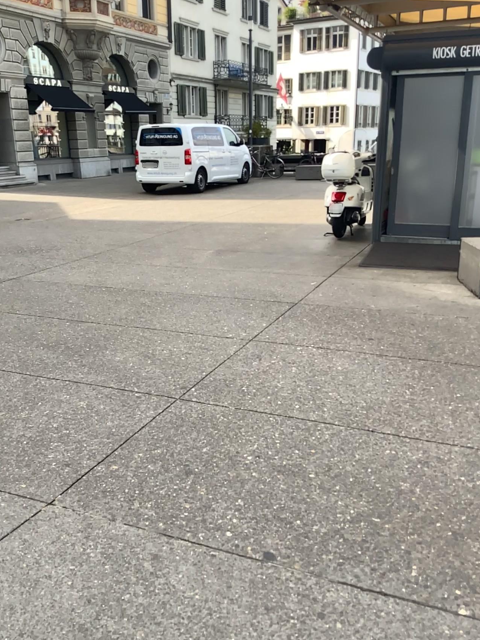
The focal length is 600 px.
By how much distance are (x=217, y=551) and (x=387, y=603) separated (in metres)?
0.61

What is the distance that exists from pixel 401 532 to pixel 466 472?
537mm

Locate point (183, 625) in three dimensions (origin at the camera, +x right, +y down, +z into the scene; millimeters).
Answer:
(-174, 936, 1831)

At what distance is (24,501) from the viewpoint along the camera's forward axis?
8.14 feet

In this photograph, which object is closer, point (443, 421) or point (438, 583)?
point (438, 583)

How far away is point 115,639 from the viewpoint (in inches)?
69.9

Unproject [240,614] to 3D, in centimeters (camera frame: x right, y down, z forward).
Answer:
(0, 92, 188)

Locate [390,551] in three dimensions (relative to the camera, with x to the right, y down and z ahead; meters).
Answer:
(0.53, 0.83, 2.15)

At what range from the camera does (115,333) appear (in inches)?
177

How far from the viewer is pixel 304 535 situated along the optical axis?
7.38ft

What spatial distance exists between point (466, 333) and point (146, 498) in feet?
9.34

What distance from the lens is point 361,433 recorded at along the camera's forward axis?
299 centimetres

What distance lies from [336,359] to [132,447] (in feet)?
5.23

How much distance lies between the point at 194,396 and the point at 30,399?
963mm

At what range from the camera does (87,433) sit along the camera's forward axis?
3.06m

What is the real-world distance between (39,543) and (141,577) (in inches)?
17.5

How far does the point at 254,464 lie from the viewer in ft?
9.00

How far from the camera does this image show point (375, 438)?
293 cm

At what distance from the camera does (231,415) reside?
3.21 m
